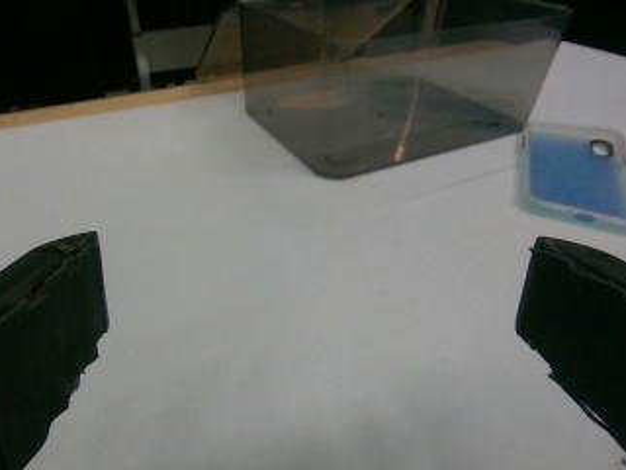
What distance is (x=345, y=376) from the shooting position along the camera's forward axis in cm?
19.1

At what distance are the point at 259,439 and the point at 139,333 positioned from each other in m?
0.078

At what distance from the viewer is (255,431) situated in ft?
0.549

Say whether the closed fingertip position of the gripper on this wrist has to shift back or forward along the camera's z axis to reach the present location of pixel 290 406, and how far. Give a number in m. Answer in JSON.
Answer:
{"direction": "forward", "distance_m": 0.064}

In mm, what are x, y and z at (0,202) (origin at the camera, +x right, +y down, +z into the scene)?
(-217, -23, 275)

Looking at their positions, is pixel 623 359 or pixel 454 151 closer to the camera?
pixel 623 359

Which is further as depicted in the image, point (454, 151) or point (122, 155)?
point (454, 151)

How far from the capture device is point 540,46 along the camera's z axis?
349mm

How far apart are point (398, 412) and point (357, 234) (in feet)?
0.391

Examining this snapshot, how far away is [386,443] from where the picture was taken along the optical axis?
6.66 inches

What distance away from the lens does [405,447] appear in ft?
0.553

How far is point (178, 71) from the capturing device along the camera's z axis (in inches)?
65.71

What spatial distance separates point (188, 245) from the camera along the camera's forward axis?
253 millimetres

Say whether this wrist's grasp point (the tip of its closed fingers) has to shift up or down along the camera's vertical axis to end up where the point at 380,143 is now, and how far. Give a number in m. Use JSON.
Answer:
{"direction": "up", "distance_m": 0.075}

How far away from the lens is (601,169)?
35.7cm

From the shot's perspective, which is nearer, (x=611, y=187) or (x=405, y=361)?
(x=405, y=361)

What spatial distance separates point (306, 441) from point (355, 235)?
0.134m

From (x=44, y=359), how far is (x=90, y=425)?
12.2 cm

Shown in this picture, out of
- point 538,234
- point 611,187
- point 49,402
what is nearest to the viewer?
point 49,402

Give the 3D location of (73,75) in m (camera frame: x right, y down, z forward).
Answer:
(-0.891, -0.594, 1.493)

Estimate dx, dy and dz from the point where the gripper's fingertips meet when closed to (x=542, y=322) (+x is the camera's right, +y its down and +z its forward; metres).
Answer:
(0.046, 0.009, -0.027)

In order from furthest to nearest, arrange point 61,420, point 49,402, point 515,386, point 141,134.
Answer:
point 141,134, point 515,386, point 61,420, point 49,402

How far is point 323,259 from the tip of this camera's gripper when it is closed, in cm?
13.8

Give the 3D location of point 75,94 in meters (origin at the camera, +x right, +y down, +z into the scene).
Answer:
(-0.911, -0.537, 1.541)

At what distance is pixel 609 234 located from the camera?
29.1 centimetres

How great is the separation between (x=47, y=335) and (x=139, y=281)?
17.0 cm

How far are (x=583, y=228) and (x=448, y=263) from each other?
10.7 cm
